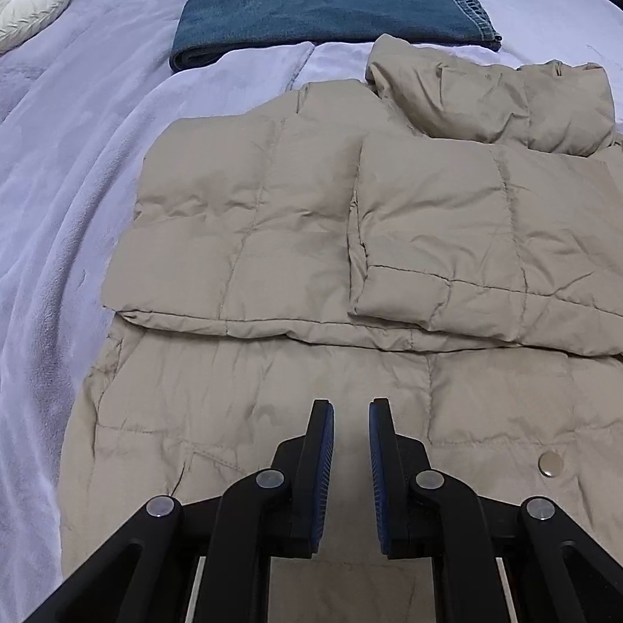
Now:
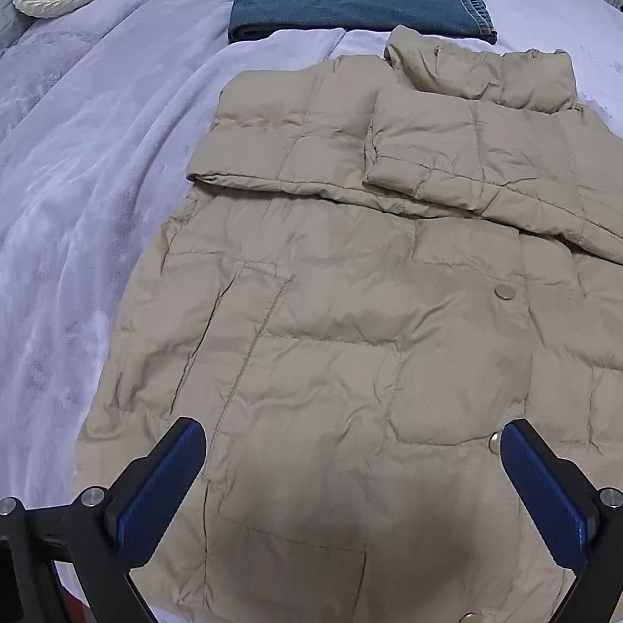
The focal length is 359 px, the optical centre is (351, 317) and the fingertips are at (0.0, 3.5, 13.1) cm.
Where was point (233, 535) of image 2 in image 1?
out of view
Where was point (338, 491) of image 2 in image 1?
out of view
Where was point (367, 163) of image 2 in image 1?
[353, 276]
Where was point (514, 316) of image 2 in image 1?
[562, 498]
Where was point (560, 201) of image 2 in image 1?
[620, 306]
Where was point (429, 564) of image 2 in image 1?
out of view
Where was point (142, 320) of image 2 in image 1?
[86, 517]
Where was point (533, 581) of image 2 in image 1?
out of view
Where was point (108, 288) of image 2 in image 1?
[45, 447]
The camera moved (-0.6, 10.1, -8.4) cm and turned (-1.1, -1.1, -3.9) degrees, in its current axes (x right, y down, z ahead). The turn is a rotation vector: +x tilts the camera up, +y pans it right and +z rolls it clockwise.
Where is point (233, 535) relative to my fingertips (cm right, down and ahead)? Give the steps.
Same point in image 1: out of view, so can't triangulate
Depth by eye ≈ 18.4 cm
Right of the camera ≈ -7.4 cm
Down from the camera ≈ 13.5 cm
From the fingertips = (right, down, depth) - fingertips = (-7.4, 13.5, 18.4) - (0.0, 3.5, 13.1) = (-7.4, 10.0, 5.3) cm
Would the fingertips close on that exact spot? no
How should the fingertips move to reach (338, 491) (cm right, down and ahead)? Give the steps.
Same point in image 1: out of view, so can't triangulate
Depth by eye ≈ 19.4 cm
Right of the camera ≈ -0.8 cm
Down from the camera ≈ 10.3 cm
From the fingertips = (right, down, depth) - fingertips = (-0.8, 10.3, 19.4) - (0.0, 3.5, 13.1) = (-0.8, 6.8, 6.3) cm
Would the fingertips close on that exact spot? no
